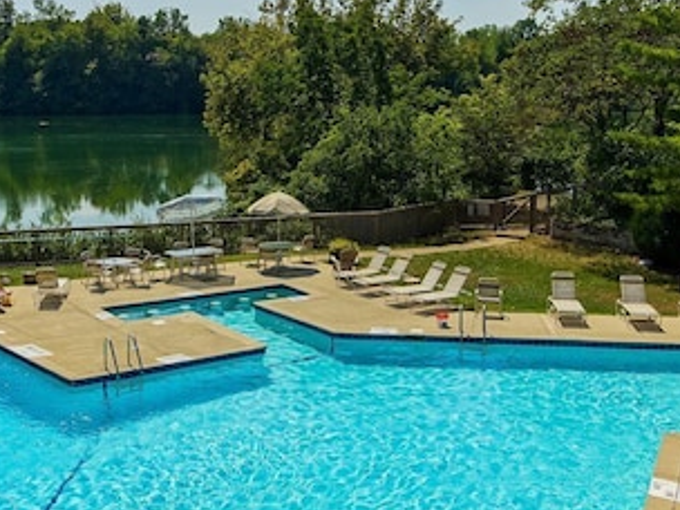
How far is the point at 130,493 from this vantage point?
10.1m

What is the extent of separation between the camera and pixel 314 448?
453 inches

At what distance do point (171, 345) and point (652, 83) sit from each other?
12.0 meters

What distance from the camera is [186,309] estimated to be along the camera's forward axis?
59.0 ft

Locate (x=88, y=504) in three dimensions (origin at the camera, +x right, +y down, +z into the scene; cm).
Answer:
(-269, 265, 983)

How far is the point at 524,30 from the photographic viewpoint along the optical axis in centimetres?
7786

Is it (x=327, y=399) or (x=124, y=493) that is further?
(x=327, y=399)

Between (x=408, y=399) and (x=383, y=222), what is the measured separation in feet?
35.1

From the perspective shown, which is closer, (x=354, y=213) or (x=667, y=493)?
(x=667, y=493)

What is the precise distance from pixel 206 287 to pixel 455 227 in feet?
32.6

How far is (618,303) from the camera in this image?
17.0m

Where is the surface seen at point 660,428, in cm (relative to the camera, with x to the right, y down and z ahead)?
(418, 225, 1248)

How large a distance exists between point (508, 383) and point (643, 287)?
16.0 feet

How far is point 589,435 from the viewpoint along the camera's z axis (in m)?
12.2

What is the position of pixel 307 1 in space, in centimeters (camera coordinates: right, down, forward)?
(-142, -1105, 3917)

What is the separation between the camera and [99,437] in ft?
38.4

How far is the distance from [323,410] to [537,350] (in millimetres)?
4282

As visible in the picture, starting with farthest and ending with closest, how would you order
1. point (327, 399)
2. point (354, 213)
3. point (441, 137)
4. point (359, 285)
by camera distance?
point (441, 137) > point (354, 213) > point (359, 285) > point (327, 399)

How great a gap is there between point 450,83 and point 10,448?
61083 mm

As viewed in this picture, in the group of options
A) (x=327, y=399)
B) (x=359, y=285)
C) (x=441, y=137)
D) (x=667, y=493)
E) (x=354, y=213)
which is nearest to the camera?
(x=667, y=493)

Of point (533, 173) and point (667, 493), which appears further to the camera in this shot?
point (533, 173)

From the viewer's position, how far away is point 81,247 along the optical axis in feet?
67.9

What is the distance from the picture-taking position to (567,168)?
87.6ft
